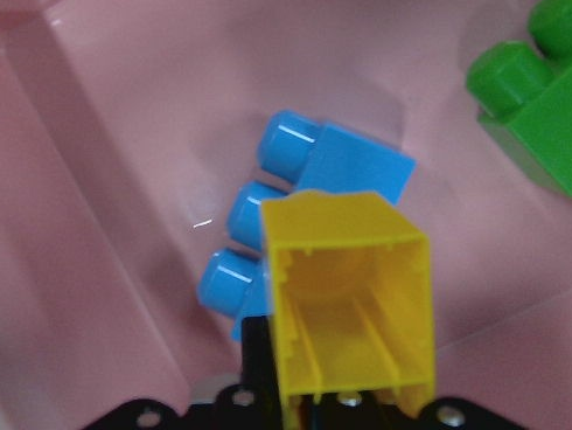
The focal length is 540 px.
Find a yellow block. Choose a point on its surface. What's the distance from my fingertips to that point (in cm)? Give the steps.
Where the fingertips would meet: pixel (287, 346), depth ≈ 16.0 cm
Yellow block: pixel (348, 257), depth ≈ 14.6 cm
Ahead = object depth - fingertip depth = 14.6 - 16.0 = -1.4 cm
Right of the fingertips ≈ 1.5 cm
Down from the fingertips ≈ -2.9 cm
Total distance = sqrt(ahead^2 + right^2 + down^2) = sqrt((-1.4)^2 + 1.5^2 + (-2.9)^2) = 3.6 cm
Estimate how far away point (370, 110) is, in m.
0.237
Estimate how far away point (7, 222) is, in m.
0.198
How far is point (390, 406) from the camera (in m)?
0.116
